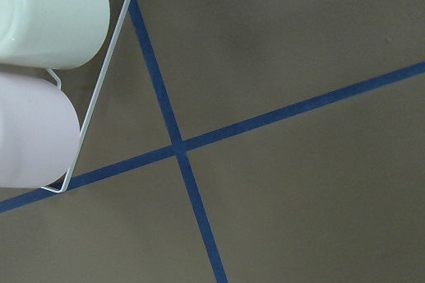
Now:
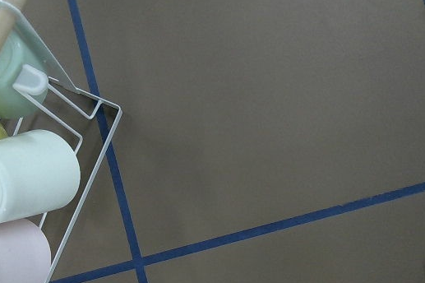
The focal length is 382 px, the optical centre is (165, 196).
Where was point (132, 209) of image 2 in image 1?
[168, 80]
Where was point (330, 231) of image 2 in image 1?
[413, 95]
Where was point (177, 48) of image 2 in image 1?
out of view
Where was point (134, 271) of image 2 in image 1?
[174, 158]
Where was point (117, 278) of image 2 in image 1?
[155, 168]
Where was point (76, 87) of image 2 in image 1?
out of view
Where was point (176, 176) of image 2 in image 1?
[221, 34]
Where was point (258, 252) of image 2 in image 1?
[327, 125]
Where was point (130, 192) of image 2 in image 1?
[163, 59]
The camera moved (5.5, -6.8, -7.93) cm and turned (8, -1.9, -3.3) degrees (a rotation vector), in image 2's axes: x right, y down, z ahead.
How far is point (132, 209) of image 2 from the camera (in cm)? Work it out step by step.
In image 1: (168, 80)
Lens distortion: small
With the camera's turn undone = (168, 80) rotated by (-8, 1.9, 3.3) degrees = (185, 137)
Disparity in y = 137 - 209 = -72 px
Pixels from centre = 137 - 196 = -59 px
Depth = (focal length * move down - pixels from centre * move ahead) / disparity = (382 * (-6.8) - (-59) * (-7.93)) / (-72) = (-2597.6 - 467.87) / (-72) = -3065.47 / (-72) = 42.6 cm
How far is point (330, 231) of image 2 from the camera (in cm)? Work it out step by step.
In image 1: (413, 95)
Lens distortion: small
With the camera's turn undone = (413, 95) rotated by (-8, 1.9, 3.3) degrees = (429, 163)
Disparity in x = 429 - 330 = 99 px
Pixels from centre = 429 - 165 = 264 px
Depth = (focal length * move right - pixels from centre * move ahead) / disparity = (382 * 5.5 - 264 * (-7.93)) / 99 = (2101 - (-2093.52)) / 99 = 4194.52 / 99 = 42.4 cm
